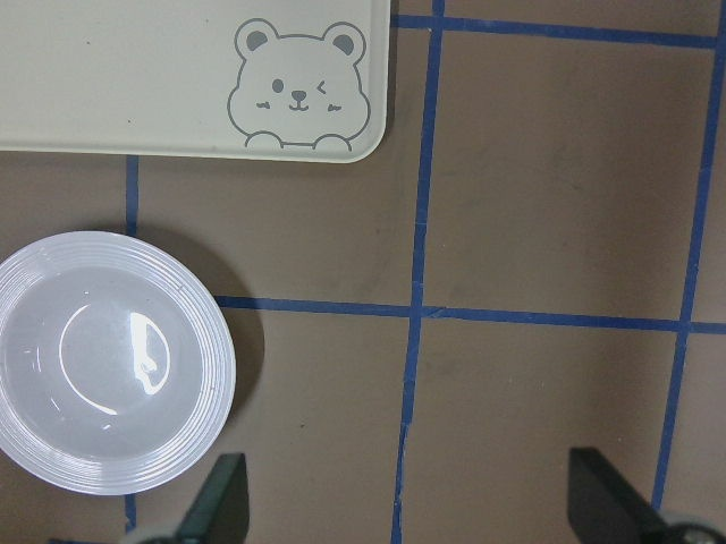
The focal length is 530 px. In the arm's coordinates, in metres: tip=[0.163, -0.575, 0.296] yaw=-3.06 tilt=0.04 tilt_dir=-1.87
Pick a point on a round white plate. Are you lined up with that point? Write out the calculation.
Round white plate: at (117, 351)
Where the gripper would land: (375, 313)
Gap right in the picture ≈ -0.224 m
Gap up in the picture ≈ -0.028 m
Picture right, in the arm's axes = (cos(yaw), sin(yaw)) = (cos(-3.06), sin(-3.06)) = (-0.997, -0.082)
Picture up, in the arm's axes = (-sin(yaw), cos(yaw)) = (0.082, -0.997)
Move = gap right × picture right + gap up × picture up = -0.224 × (-0.997, -0.082) + (-0.028) × (0.082, -0.997) = (0.221, 0.046) m
Target = tip + move = (0.163, -0.575) + (0.221, 0.046) = (0.384, -0.529) m
Length of the move = √(0.221² + 0.046²) = 0.226 m
Lined up (within 0.02 m)? 0.226 ≥ 0.02, so no
